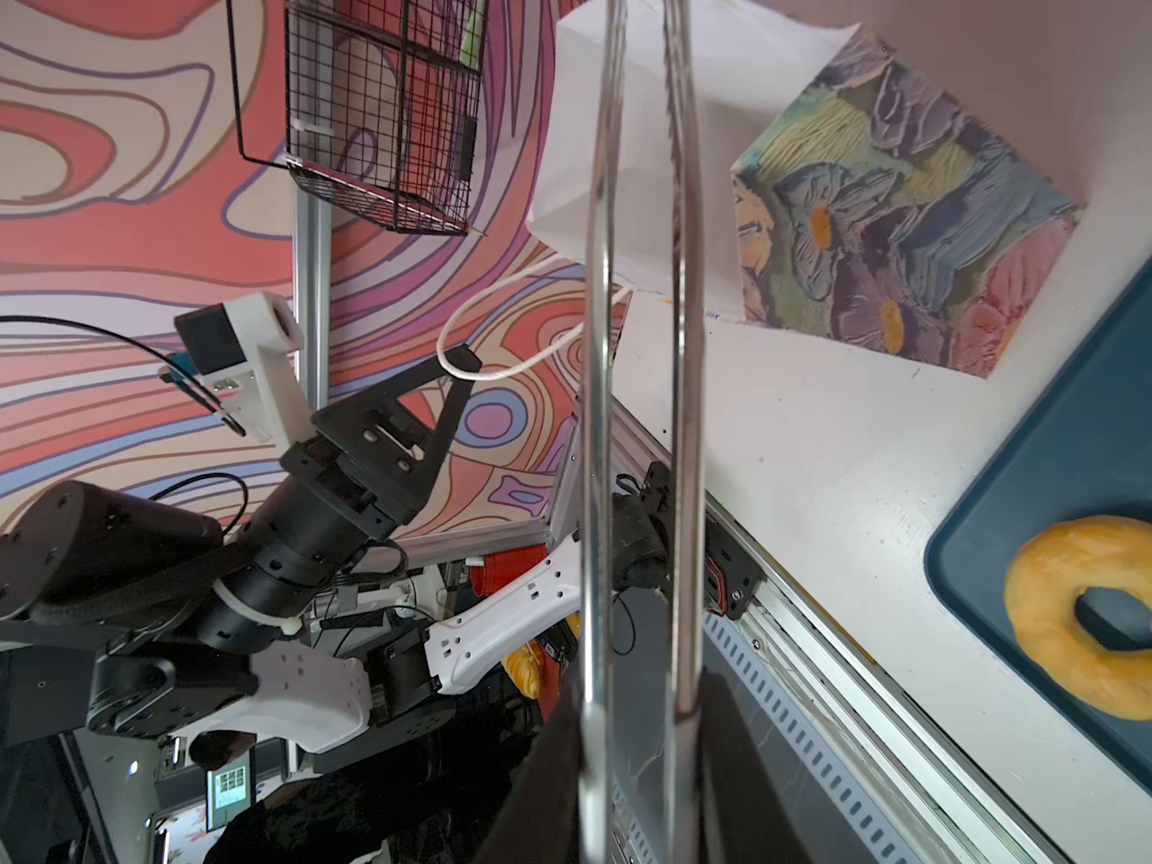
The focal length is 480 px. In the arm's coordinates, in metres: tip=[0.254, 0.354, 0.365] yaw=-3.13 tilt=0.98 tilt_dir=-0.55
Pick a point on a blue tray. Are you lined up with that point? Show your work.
Blue tray: pixel (1114, 457)
Going straight down, the gripper lands at: (1058, 525)
Gap right in the image ≈ 0.021 m
Gap up in the image ≈ 0.039 m
Image right, in the arm's axes = (cos(yaw), sin(yaw)) = (cos(-3.13), sin(-3.13)) = (-1.000, -0.012)
Image up, in the arm's axes = (-sin(yaw), cos(yaw)) = (0.012, -1.000)
Move = gap right * image right + gap up * image up = 0.021 * (-1.000, -0.012) + 0.039 * (0.012, -1.000) = (-0.021, -0.039) m
Target = tip + move = (0.254, 0.354) + (-0.021, -0.039) = (0.233, 0.315) m
Length of the move = sqrt((-0.021)^2 + (-0.039)^2) = 0.044 m
Lined up (within 0.02 m)? 0.044 >= 0.02, so no
